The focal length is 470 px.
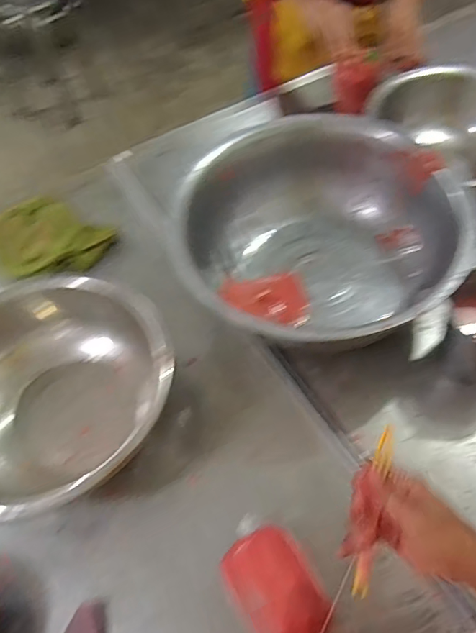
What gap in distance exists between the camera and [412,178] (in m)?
0.769

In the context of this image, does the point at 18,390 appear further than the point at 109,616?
Yes

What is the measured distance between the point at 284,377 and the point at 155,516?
275 millimetres

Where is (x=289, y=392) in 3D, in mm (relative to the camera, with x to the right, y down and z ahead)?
(84, 121, 714)

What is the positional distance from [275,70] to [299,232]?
0.651m

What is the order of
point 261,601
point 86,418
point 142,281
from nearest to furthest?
point 261,601
point 86,418
point 142,281

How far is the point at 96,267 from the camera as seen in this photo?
3.104 feet

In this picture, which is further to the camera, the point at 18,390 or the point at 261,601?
the point at 18,390

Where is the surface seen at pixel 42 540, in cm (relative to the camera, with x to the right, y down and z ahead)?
(-25.2, 29.9, 63.8)

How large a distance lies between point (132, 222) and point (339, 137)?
1.470 ft

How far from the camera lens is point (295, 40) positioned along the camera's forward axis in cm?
120.2

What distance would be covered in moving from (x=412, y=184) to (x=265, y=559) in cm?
61.8

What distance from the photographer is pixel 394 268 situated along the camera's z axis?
81.3 centimetres

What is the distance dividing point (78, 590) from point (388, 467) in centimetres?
45.9

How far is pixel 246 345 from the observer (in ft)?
2.552

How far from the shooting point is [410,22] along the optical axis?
3.377ft

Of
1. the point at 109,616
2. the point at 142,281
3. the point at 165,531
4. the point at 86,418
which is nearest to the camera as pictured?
the point at 109,616

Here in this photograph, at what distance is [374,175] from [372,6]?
62.7 centimetres

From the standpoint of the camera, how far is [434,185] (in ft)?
2.401

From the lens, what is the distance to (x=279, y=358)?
0.743 m

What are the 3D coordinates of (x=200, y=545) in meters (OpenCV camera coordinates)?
(-0.049, 0.319, 0.635)

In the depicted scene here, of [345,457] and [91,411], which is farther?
[91,411]

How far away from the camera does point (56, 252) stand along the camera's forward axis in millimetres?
962
